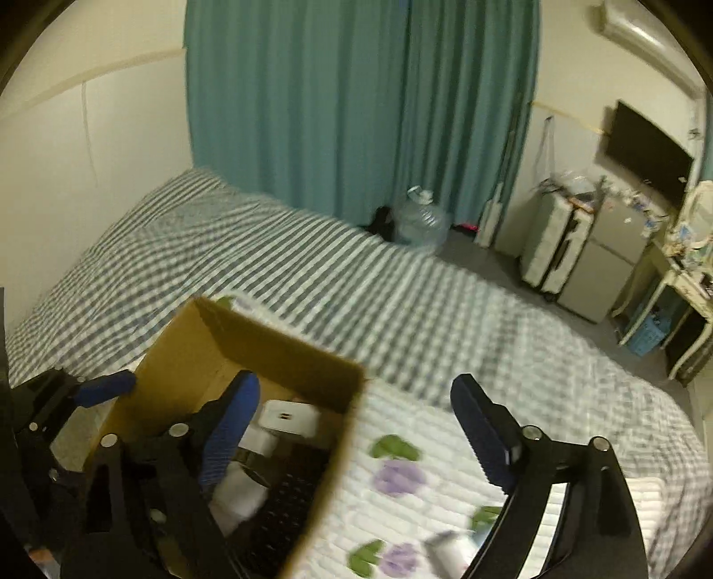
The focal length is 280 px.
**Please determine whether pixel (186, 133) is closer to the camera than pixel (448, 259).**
yes

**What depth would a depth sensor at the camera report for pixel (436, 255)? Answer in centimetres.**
180.3 centimetres

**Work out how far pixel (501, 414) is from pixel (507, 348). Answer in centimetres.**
26.9 centimetres

